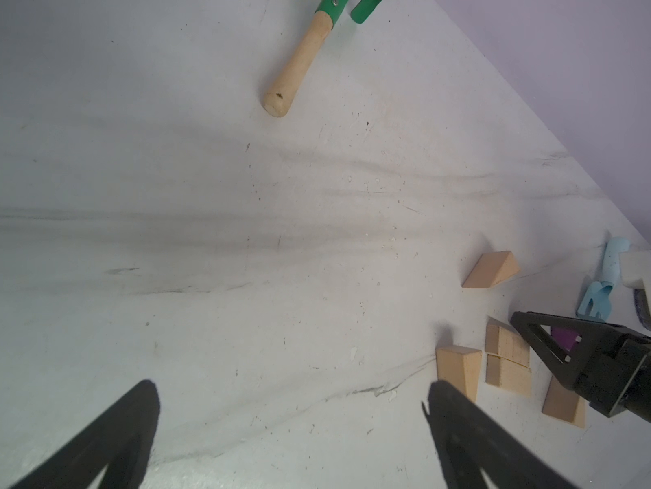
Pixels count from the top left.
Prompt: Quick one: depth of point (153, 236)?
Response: 165 mm

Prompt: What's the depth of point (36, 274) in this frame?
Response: 133 mm

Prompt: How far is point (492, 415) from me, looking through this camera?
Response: 320 mm

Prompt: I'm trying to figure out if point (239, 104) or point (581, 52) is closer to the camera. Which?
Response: point (239, 104)

